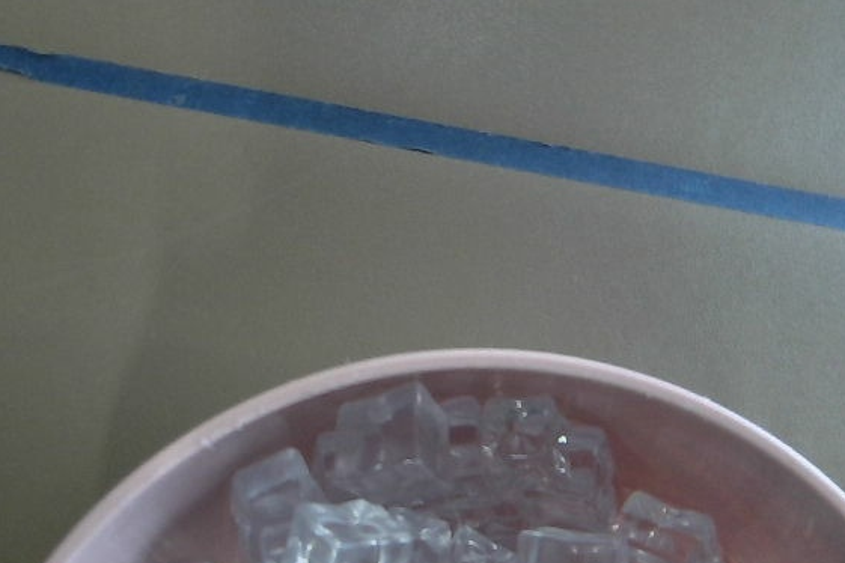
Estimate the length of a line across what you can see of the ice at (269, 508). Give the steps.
Actual size ≈ 2.4 cm
Edges: (239, 524), (317, 485)
Size in the image = √((317 - 239)² + (524 - 485)²) = 87 px
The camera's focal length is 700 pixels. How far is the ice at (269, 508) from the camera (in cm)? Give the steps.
Depth = focal length · actual size / size in the image = 700 · 2.4 / 87 = 19.3 cm
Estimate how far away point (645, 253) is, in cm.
22.7
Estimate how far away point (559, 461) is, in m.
0.182
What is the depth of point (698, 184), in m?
0.227
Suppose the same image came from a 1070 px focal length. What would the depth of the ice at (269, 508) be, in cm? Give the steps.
Depth = focal length · actual size / size in the image = 1070 · 2.4 / 87 = 29.5 cm
